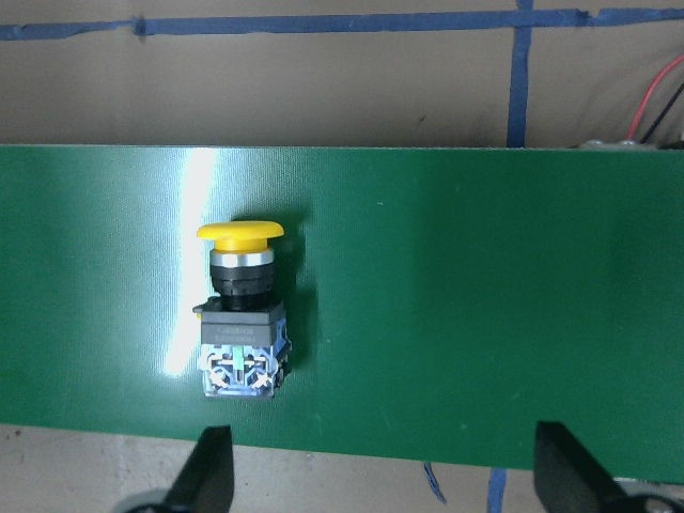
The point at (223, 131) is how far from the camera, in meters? about 0.313 m
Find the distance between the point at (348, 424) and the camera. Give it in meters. about 0.247 m
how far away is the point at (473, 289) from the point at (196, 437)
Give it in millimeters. about 160 mm
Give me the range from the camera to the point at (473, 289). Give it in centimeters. about 23.5 cm
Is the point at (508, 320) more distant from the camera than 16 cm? yes
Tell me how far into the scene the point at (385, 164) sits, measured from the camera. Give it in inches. about 9.3 in
